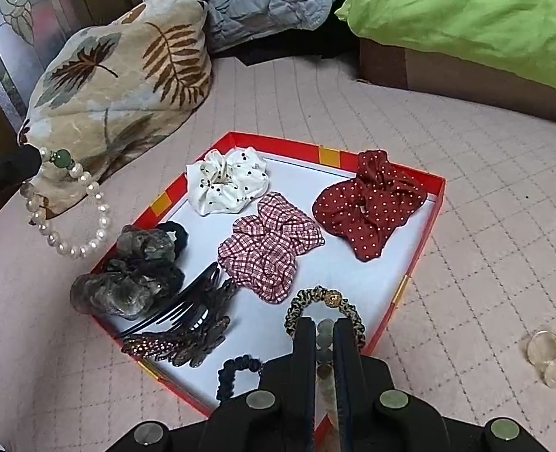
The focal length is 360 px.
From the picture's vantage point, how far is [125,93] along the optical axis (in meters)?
0.473

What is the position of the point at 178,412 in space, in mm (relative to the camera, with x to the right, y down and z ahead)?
(-78, 138, 237)

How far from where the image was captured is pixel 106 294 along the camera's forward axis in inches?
10.38

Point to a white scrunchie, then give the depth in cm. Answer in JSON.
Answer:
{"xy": [226, 181], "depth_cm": 37.0}

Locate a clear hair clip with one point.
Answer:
[553,353]

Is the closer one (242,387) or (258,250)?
(242,387)

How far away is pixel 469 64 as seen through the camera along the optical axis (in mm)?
414

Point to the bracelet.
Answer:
(70, 212)

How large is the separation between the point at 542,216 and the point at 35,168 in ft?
1.307

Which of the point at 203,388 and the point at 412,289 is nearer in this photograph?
the point at 203,388

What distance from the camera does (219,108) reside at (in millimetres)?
561

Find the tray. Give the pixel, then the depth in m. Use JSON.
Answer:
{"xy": [419, 235], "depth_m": 0.293}

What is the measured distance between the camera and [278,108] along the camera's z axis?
1.708ft

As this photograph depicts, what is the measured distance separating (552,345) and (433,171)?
0.215m

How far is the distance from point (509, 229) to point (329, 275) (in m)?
0.169

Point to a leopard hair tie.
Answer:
(327, 297)

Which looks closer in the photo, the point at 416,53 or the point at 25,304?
the point at 25,304

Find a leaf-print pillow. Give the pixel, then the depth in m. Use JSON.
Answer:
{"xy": [119, 88], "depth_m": 0.470}

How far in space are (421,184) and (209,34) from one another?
1.781 feet

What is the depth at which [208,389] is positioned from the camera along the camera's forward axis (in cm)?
24.2

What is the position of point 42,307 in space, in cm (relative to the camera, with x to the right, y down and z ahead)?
(-27.9, 9.2, 35.0)

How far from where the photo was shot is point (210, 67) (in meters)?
0.615

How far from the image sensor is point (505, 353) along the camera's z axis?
207mm
